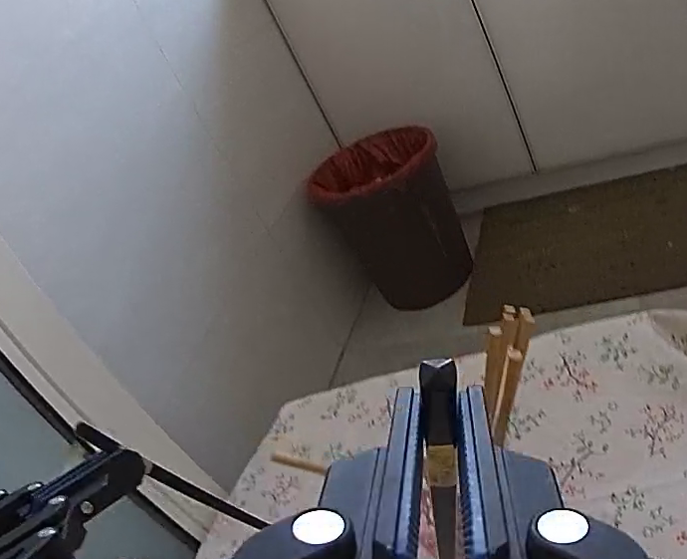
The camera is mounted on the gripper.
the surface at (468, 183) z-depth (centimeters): 134.3
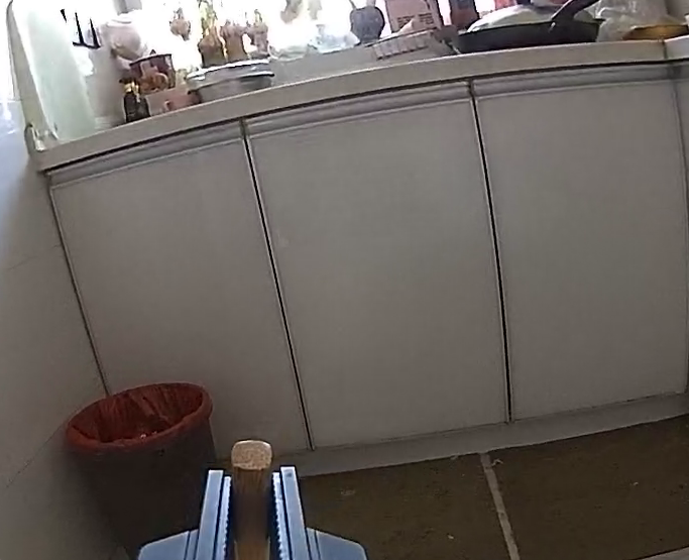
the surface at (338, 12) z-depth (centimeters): 160.1
